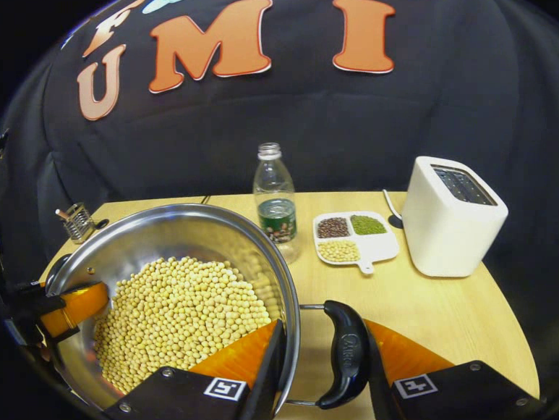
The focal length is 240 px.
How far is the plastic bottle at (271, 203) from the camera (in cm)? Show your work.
True size ≈ 5.1 cm
Endpoints: (256, 205), (294, 201)
Size in pixels = √((294 - 256)² + (205 - 201)²) = 38 px
Depth = focal length × true size / size in pixels = 240 × 5.1 / 38 = 32.2 cm
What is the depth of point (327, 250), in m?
0.403
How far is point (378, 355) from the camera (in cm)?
9.6
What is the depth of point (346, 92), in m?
0.475
